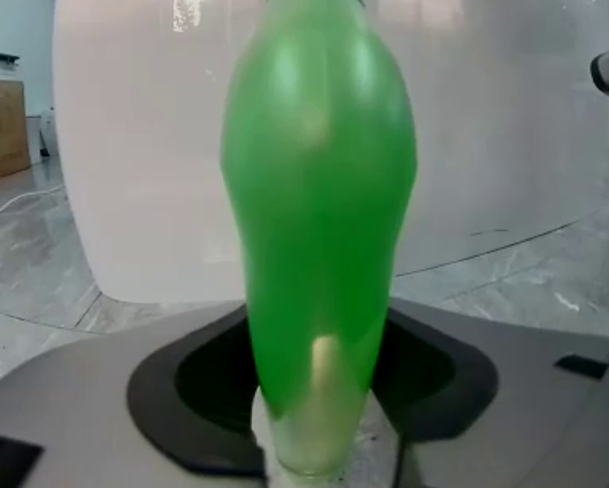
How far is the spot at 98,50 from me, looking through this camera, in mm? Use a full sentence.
From where the picture was taken, the spot at 98,50 is about 133mm away.
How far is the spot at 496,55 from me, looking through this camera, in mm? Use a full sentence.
From where the picture was taken, the spot at 496,55 is about 176mm away.
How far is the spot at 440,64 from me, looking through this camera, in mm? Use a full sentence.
From where the picture was taken, the spot at 440,64 is about 179mm away.
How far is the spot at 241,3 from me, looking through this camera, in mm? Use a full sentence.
From where the picture was taken, the spot at 241,3 is about 132mm away.
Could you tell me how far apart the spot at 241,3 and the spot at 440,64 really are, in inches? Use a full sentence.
Going straight from the spot at 241,3 to the spot at 440,64 covers 8.0in.
